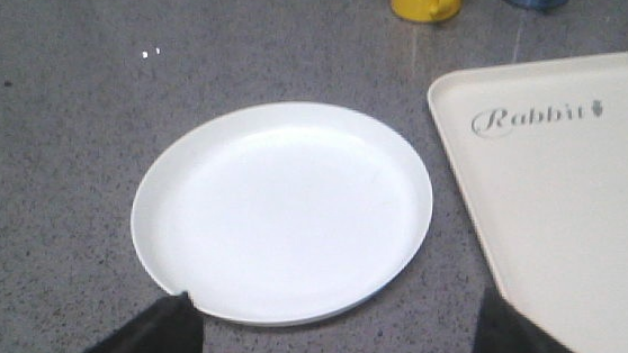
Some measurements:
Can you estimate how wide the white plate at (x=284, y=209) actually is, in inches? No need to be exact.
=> ~7 in
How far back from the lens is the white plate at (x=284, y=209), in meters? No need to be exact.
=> ~0.36 m
